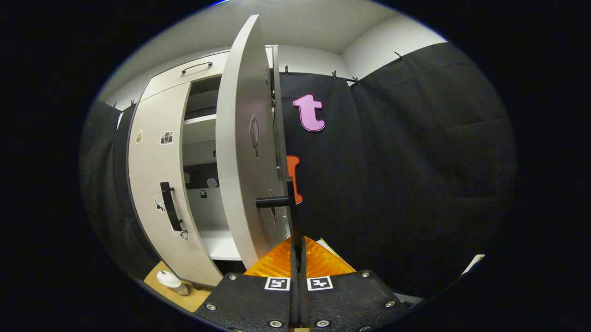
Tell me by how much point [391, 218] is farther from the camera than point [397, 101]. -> About 11.6 centimetres.
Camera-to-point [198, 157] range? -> About 57.2 centimetres.
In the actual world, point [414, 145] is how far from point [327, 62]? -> About 140.8 centimetres.
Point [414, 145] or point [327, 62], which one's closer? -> Point [414, 145].
